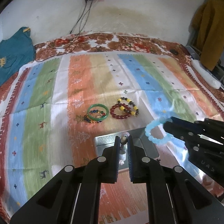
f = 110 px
viewer distance to the floral sheet at 104,41: 72.8 cm
viewer distance to the white power strip at 206,74: 64.5 cm
viewer distance to point 76,41: 70.4 cm
